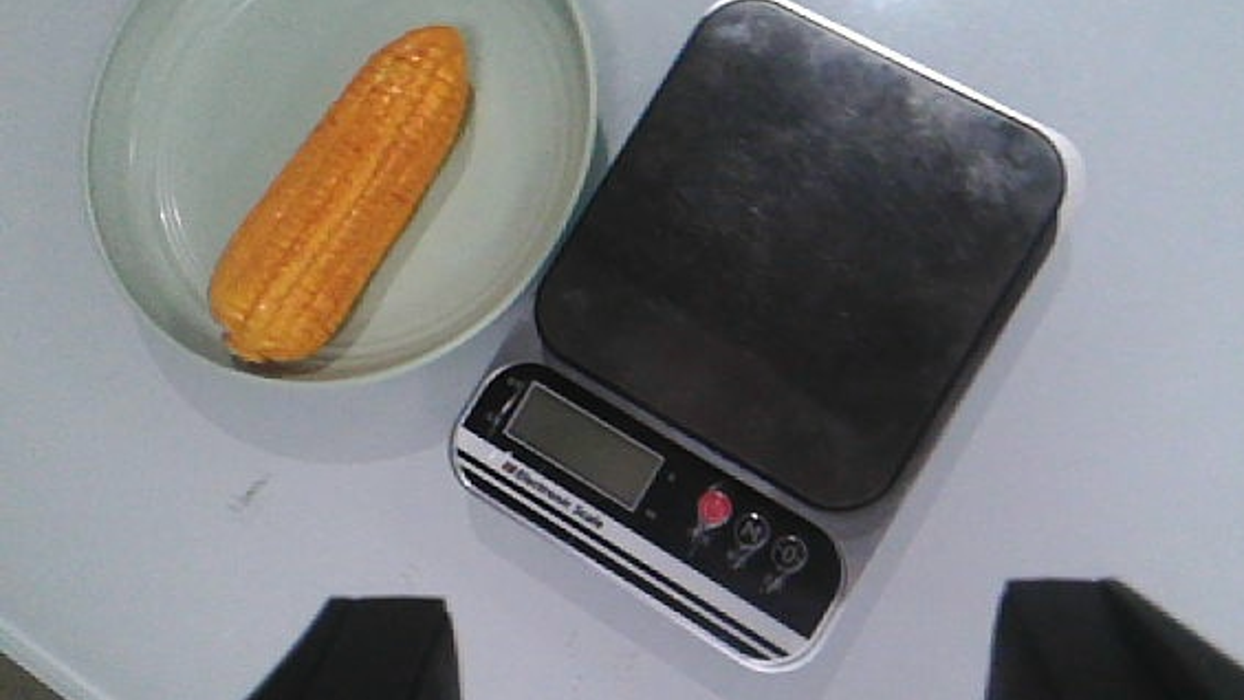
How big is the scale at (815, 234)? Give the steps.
Physical span ~ 20.0 cm
Edges: (612, 577), (911, 61)
Span in the image = sqrt((911 - 612)**2 + (577 - 61)**2) = 596 px
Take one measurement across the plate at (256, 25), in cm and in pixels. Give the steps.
Physical span ~ 19.8 cm
Edges: (89, 127), (593, 127)
Span in the image = 593 - 89 = 504 px
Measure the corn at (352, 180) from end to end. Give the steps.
Physical span ~ 14.0 cm
Edges: (237, 355), (454, 29)
Span in the image = sqrt((454 - 237)**2 + (355 - 29)**2) = 392 px
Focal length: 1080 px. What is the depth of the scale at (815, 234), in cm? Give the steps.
Depth = focal length * physical span / span in the image = 1080 * 20.0 / 596 = 36.2 cm
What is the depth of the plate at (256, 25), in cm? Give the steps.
Depth = focal length * physical span / span in the image = 1080 * 19.8 / 504 = 42.4 cm
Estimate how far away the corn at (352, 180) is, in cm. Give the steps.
Depth = focal length * physical span / span in the image = 1080 * 14.0 / 392 = 38.6 cm
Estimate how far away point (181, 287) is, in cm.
41.8
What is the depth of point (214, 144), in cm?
43.2
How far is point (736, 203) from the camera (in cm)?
36.3
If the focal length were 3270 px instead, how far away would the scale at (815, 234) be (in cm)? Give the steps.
Depth = focal length * physical span / span in the image = 3270 * 20.0 / 596 = 109.7 cm
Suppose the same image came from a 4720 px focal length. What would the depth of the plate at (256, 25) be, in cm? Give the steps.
Depth = focal length * physical span / span in the image = 4720 * 19.8 / 504 = 185.4 cm
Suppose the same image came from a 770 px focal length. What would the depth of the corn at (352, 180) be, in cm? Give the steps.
Depth = focal length * physical span / span in the image = 770 * 14.0 / 392 = 27.5 cm
